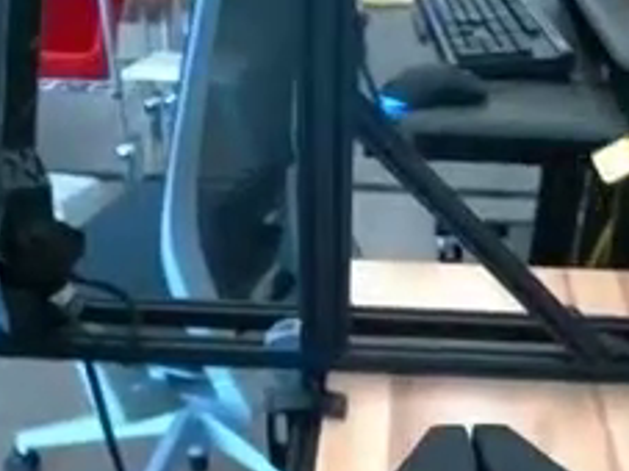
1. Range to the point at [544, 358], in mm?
around 739mm
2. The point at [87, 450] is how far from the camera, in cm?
around 197.9cm
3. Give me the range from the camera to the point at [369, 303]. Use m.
around 0.839m
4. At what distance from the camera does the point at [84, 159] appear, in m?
around 2.900m
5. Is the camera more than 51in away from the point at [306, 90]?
no
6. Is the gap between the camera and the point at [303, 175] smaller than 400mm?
no
